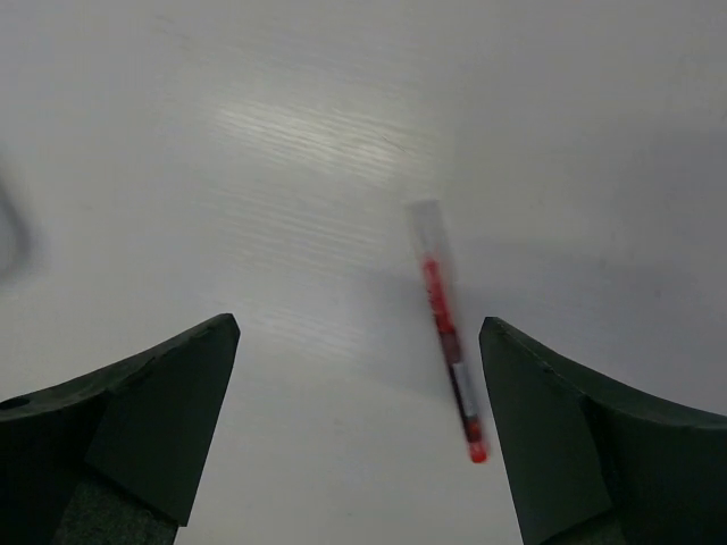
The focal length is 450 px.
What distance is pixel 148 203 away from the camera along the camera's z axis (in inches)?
10.03

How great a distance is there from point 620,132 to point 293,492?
0.874ft

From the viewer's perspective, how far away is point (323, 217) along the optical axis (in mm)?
232

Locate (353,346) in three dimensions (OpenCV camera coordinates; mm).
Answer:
(-11, 42, 244)

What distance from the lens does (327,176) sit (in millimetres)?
227

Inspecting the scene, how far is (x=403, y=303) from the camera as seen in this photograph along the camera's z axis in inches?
9.11

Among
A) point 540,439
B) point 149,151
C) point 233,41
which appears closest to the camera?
point 540,439

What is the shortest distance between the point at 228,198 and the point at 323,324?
0.09 metres

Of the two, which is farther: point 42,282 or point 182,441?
point 42,282

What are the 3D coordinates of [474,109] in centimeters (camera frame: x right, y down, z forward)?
(4.6, -7.3, 20.4)

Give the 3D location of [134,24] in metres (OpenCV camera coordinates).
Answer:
(-0.127, -0.130, 0.233)

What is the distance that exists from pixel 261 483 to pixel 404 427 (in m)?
0.10

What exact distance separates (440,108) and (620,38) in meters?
0.08

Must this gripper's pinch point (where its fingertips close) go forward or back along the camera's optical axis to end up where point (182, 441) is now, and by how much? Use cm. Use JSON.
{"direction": "back", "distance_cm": 4.1}

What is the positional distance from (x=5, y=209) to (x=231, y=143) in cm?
16.2

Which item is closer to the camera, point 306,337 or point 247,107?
point 247,107

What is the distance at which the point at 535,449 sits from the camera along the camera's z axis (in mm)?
99

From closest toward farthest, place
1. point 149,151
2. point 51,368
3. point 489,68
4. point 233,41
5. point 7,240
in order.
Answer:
point 489,68 → point 233,41 → point 149,151 → point 7,240 → point 51,368

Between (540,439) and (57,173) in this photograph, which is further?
(57,173)

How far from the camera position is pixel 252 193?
0.24 meters

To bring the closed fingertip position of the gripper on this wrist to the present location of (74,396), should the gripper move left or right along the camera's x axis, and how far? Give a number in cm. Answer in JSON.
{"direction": "left", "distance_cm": 4.8}

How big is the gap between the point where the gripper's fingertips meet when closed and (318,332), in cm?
10.2

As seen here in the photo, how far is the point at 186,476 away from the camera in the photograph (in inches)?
4.41

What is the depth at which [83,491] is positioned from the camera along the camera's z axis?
0.238ft

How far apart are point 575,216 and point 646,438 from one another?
0.533 feet

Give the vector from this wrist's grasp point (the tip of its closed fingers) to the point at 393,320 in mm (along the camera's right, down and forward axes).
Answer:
(16, 8, 86)

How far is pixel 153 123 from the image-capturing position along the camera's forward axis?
0.24m
